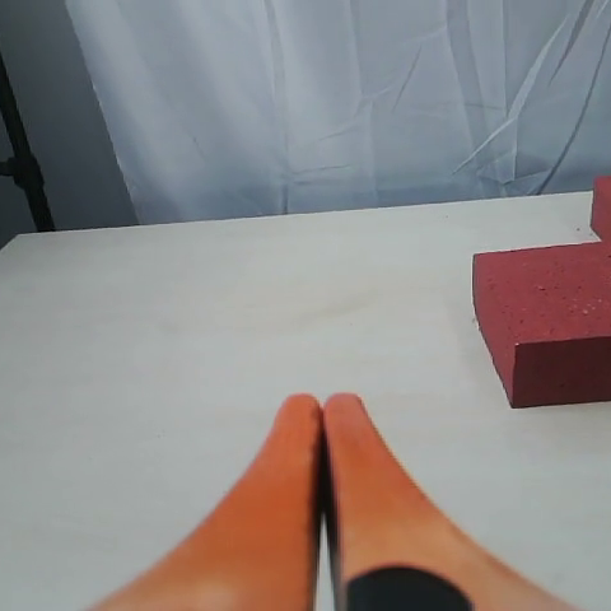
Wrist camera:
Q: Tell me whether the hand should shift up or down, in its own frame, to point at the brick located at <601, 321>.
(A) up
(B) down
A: B
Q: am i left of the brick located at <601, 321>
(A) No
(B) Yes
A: B
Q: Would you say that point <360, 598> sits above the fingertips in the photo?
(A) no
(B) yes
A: A
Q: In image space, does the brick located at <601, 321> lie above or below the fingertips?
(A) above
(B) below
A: A
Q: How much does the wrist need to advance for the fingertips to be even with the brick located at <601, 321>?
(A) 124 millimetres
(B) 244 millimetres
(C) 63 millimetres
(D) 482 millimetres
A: B
